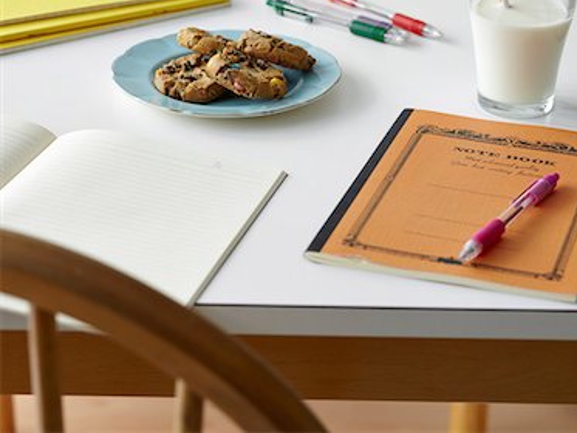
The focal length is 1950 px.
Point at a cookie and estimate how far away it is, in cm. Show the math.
Position in the image: (246, 75)
Edge pixels: (209, 61), (286, 90)
Size in pixels = sqrt((286 - 209)**2 + (90 - 61)**2) = 82 px
Actual size ~ 5.5 cm
Distance = focal length * actual size / size in pixels = 1950 * 5.5 / 82 = 130.8 cm
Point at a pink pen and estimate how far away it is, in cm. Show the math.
Position in the image: (508, 217)
Edge pixels: (460, 259), (557, 173)
Size in pixels = sqrt((557 - 460)**2 + (259 - 173)**2) = 130 px
Actual size ~ 7.5 cm
Distance = focal length * actual size / size in pixels = 1950 * 7.5 / 130 = 112.5 cm
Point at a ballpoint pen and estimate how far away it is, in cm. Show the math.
Position in the image: (339, 20)
Edge pixels: (266, 3), (404, 40)
Size in pixels = sqrt((404 - 266)**2 + (40 - 3)**2) = 143 px
Actual size ~ 10.4 cm
Distance = focal length * actual size / size in pixels = 1950 * 10.4 / 143 = 141.8 cm
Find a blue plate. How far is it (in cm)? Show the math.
Position in the image: (229, 107)
Edge pixels: (113, 75), (333, 85)
Size in pixels = sqrt((333 - 113)**2 + (85 - 75)**2) = 220 px
Actual size ~ 15.0 cm
Distance = focal length * actual size / size in pixels = 1950 * 15.0 / 220 = 133.0 cm
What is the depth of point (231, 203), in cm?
117.6
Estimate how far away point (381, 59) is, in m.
1.39
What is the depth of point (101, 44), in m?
1.41
